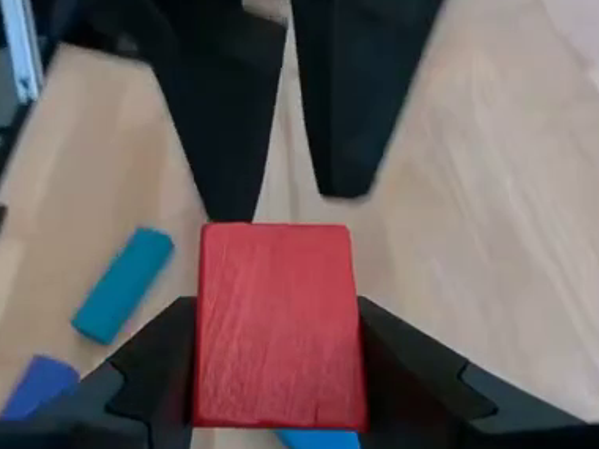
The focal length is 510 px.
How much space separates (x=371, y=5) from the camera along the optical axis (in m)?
0.098

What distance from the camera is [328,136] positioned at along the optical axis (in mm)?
98

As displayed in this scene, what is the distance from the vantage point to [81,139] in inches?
15.34

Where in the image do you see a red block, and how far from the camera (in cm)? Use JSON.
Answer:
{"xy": [278, 325], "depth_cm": 8.9}

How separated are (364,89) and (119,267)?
221 mm

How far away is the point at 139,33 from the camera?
0.444 feet

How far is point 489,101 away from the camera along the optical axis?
13.73 inches

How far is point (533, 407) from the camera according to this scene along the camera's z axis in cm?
6.6

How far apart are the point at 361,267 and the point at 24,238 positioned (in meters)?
0.227

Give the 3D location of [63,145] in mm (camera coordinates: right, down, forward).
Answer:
(-190, -64, 389)

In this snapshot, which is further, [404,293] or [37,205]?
[37,205]

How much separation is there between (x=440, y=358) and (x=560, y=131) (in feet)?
0.941

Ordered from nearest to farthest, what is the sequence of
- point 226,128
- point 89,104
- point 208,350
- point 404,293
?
point 208,350, point 226,128, point 404,293, point 89,104

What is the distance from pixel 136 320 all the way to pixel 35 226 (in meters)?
0.123

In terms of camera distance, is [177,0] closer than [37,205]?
Yes

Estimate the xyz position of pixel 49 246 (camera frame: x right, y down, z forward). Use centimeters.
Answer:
(-16.7, 1.5, 32.0)

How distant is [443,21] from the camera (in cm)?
41.5

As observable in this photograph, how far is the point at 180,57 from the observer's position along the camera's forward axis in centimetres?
12.9
